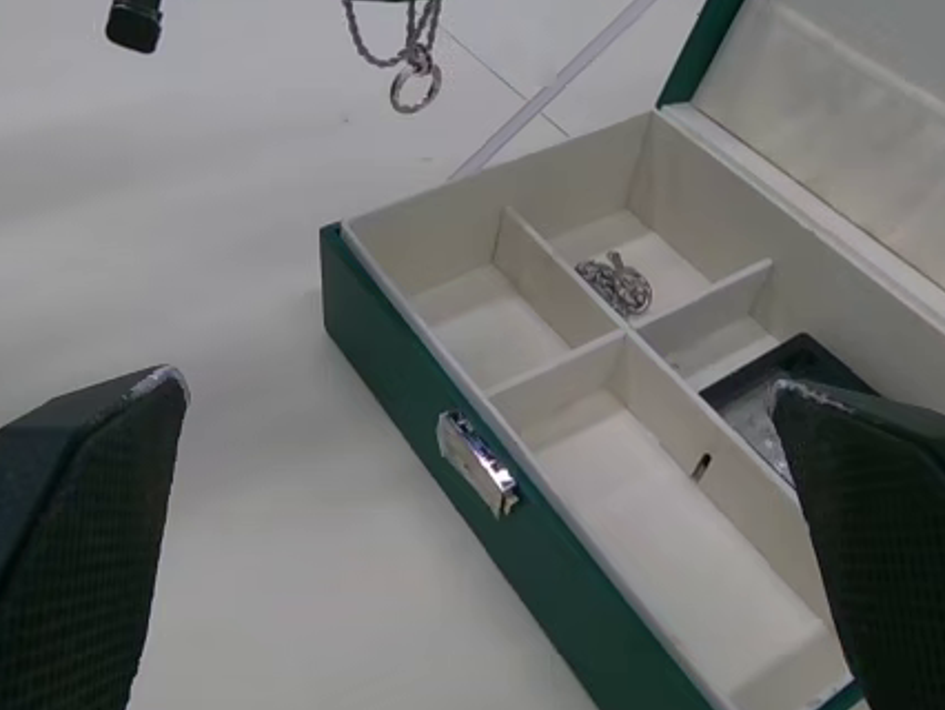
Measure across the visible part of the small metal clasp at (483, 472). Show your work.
True span: about 3.6 cm
Edge pixels: (439, 419), (513, 508)
Span in pixels = sqrt((513 - 439)^2 + (508 - 419)^2) = 116 px
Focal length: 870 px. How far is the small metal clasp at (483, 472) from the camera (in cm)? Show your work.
Distance from the camera = focal length * true span / span in pixels = 870 * 3.6 / 116 = 27.0 cm
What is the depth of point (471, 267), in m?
0.384
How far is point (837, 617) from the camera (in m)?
0.091
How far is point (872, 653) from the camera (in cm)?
8.3
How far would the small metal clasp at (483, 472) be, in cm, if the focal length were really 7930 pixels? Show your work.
Distance from the camera = focal length * true span / span in pixels = 7930 * 3.6 / 116 = 246.1 cm
